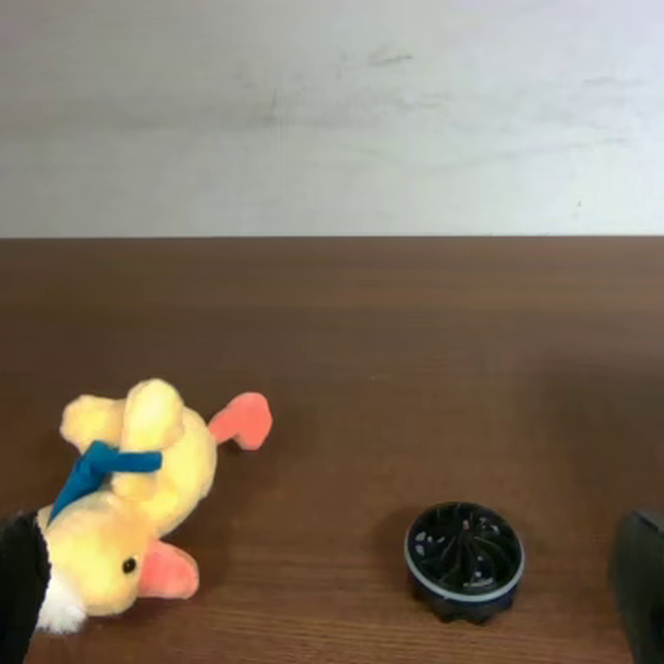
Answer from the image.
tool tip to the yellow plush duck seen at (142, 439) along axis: 16 centimetres
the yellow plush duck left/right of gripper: Left
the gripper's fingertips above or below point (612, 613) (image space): Above
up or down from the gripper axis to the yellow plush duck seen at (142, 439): Down
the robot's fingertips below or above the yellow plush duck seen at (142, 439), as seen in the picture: Below
